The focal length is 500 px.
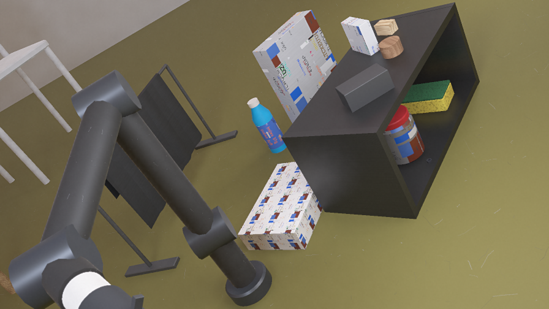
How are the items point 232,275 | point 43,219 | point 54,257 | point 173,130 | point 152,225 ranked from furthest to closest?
point 43,219 > point 173,130 > point 152,225 > point 232,275 > point 54,257

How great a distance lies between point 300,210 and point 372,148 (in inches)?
9.62

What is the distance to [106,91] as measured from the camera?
72.7 cm

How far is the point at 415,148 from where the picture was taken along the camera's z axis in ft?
3.385

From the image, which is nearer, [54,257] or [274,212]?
[54,257]

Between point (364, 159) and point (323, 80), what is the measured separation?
498 mm

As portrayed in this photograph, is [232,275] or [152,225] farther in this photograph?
[152,225]

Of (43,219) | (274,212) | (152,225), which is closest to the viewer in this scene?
(274,212)

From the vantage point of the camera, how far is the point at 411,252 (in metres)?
0.883

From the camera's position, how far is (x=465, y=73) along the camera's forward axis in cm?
117.8

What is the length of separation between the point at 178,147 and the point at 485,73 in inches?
32.73

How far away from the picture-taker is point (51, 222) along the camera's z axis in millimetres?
602

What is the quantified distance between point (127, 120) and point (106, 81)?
6.6cm

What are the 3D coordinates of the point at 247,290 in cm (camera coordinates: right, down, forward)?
(-5.1, 26.1, 95.3)

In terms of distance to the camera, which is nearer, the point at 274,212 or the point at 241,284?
the point at 241,284

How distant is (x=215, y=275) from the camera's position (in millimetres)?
1092

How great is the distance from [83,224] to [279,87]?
76.6 centimetres

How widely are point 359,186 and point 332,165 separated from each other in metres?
0.068

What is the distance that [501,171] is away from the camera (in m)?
0.931

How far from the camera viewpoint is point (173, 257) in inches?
47.31

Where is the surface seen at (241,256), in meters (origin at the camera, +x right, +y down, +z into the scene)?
(-0.064, 0.194, 0.947)

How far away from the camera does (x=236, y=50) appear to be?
7.568ft

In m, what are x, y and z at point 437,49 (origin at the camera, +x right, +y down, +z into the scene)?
(0.385, -0.246, 1.173)
